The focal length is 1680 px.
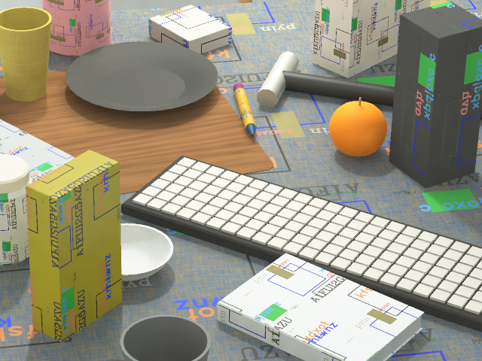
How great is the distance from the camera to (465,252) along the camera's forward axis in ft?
5.88

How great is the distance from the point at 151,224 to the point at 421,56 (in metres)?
0.35

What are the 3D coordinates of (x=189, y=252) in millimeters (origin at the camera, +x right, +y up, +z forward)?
(-56, -78, 1809)

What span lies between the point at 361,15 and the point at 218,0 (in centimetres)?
188.7

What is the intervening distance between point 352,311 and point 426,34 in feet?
1.16

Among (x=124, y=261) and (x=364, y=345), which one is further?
(x=124, y=261)

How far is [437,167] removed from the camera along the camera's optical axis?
192.8 cm

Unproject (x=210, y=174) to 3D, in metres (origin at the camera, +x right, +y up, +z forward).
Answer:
(-0.035, 0.007, 1.918)

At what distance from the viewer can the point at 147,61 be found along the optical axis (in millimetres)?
2179

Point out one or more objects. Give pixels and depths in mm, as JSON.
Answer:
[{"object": "box", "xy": [190, 29], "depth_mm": 2221}, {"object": "cup", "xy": [25, 52], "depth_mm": 2050}]

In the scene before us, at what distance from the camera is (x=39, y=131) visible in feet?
6.65

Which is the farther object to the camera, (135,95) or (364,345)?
(135,95)

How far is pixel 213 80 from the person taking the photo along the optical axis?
6.935ft

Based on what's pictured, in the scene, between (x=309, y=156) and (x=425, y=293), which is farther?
(x=309, y=156)

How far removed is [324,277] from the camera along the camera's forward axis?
173.4 centimetres

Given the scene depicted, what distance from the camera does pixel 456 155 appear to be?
1.94m

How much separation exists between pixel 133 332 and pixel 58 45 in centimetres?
72.1

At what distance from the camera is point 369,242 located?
5.912 feet
